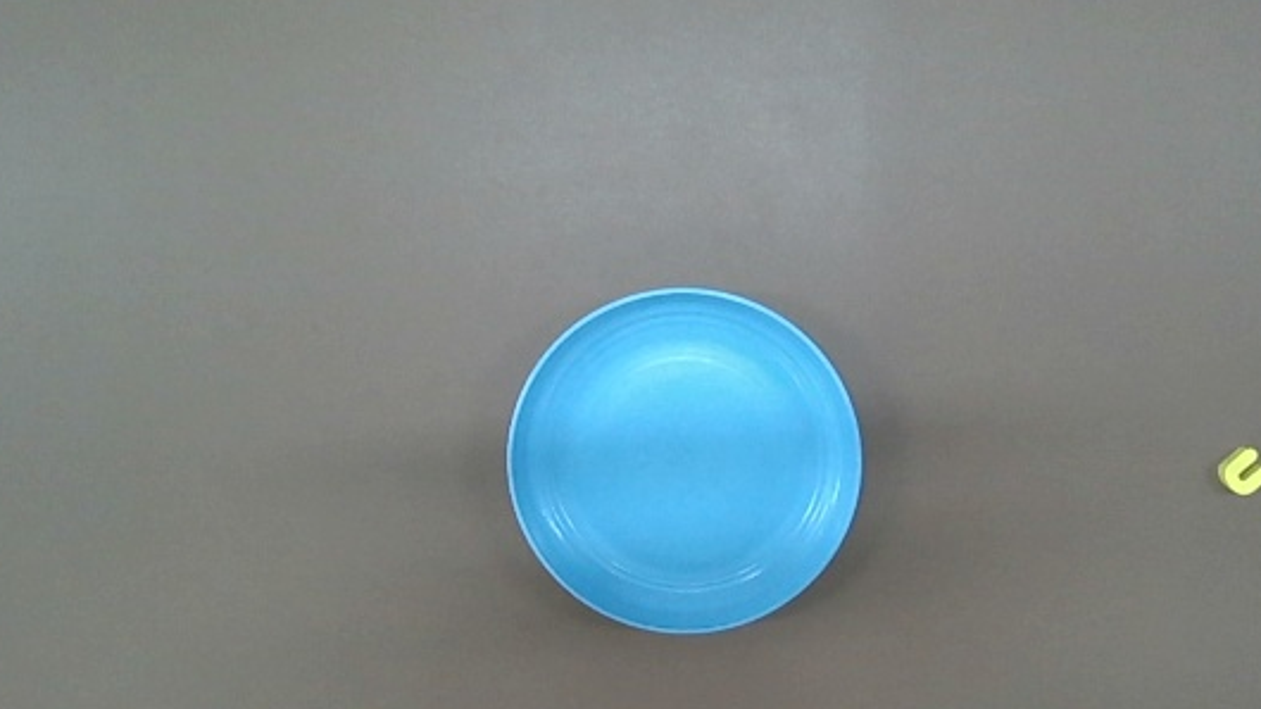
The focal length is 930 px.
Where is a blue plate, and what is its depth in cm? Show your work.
Position in the image: (684, 443)
Edges: (507, 460), (860, 460)
Apparent size = 860 - 507 = 353 px
Real size ~ 19.7 cm
Distance from the camera = focal length * real size / apparent size = 930 * 19.7 / 353 = 51.9 cm
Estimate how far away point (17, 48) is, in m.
0.505
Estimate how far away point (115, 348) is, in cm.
53.3
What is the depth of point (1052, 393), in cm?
53.4
